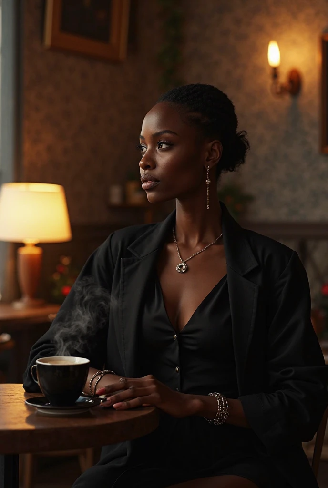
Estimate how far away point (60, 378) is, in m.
1.350
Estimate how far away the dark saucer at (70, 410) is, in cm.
135.8
